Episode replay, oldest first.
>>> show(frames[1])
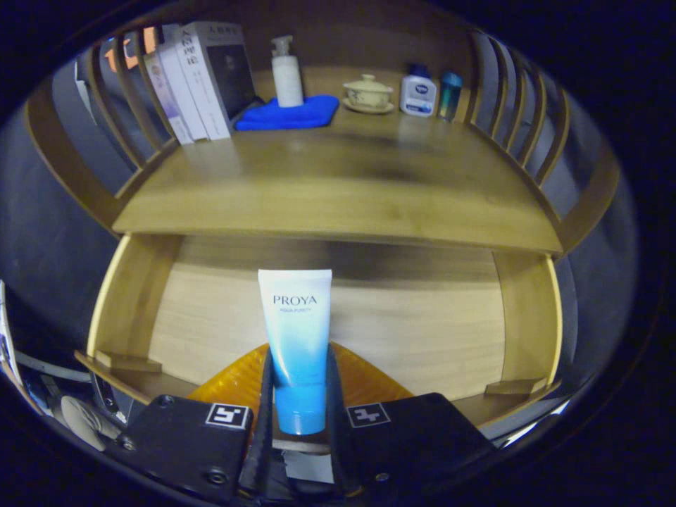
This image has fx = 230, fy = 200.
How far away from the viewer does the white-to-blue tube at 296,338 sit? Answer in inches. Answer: 4.7 inches.
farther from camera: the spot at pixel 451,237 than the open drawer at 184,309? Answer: No.
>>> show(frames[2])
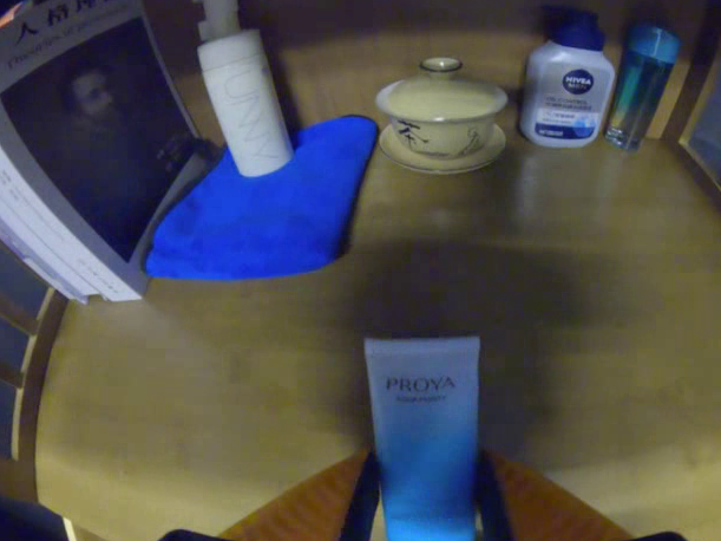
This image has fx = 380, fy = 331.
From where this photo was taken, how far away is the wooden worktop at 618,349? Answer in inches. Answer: 5.8 inches.
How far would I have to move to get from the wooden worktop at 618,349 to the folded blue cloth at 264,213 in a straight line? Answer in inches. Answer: 8.4 inches.
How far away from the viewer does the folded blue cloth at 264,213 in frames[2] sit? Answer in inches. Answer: 8.8 inches.
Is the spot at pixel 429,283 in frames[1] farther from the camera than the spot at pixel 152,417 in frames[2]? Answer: Yes.
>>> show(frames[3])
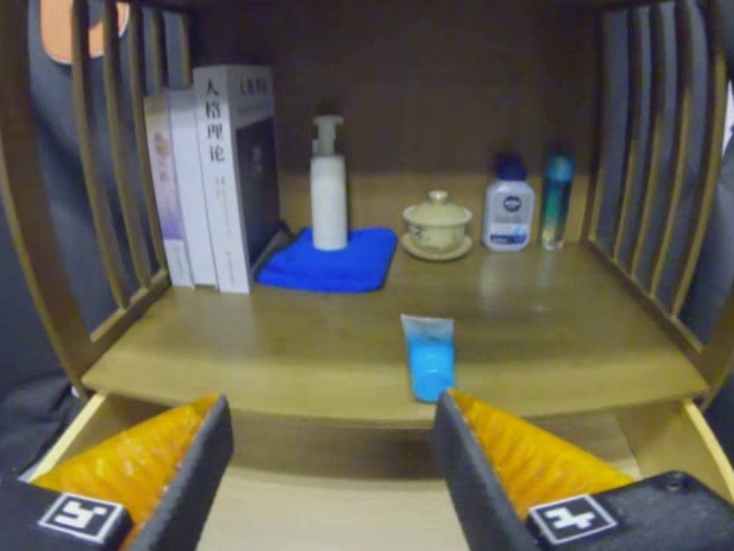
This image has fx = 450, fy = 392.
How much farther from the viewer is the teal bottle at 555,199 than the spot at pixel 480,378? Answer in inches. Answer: 8.2 inches.
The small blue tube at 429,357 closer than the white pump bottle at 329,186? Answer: Yes.
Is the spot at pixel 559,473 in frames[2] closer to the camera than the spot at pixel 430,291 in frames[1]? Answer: Yes.
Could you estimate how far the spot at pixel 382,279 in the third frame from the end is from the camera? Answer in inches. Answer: 10.8 inches.
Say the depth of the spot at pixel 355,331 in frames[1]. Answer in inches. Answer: 9.3 inches.
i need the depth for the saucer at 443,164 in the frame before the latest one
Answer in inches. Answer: 9.3 inches.
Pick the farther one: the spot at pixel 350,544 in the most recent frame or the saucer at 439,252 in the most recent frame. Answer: The saucer at 439,252 in the most recent frame.
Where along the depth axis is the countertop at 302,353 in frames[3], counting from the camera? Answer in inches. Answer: 14.9 inches.
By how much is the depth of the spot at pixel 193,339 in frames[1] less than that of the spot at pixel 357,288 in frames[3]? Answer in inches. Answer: 10.3 inches.
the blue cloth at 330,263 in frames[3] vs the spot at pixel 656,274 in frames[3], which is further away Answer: The blue cloth at 330,263 in frames[3].
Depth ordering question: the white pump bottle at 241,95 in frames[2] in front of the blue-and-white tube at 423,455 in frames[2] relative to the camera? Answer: No.
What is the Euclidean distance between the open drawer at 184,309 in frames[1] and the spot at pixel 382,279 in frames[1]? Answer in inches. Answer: 10.1 inches.
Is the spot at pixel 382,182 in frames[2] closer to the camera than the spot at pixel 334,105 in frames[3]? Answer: Yes.
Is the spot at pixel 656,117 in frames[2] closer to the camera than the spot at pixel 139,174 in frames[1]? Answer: No.
